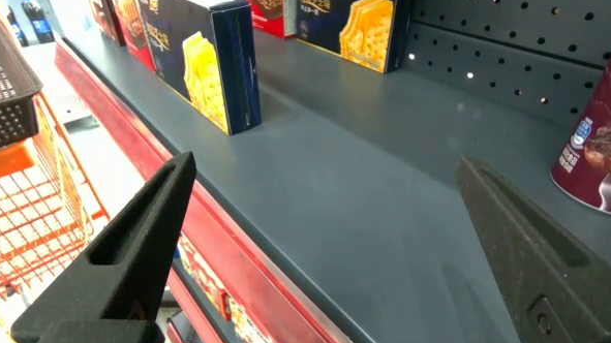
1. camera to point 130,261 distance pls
About 7.6 cm.
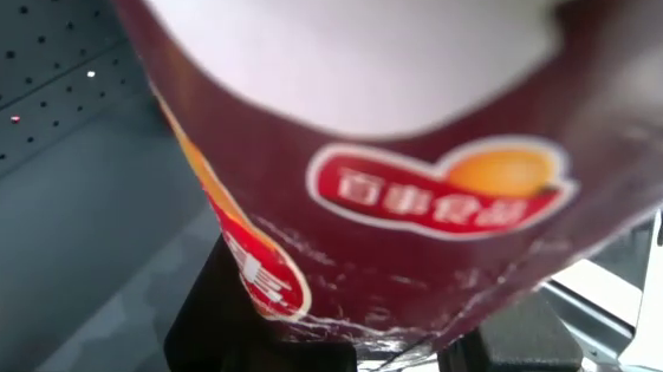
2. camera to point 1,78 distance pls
About 26.7 cm.
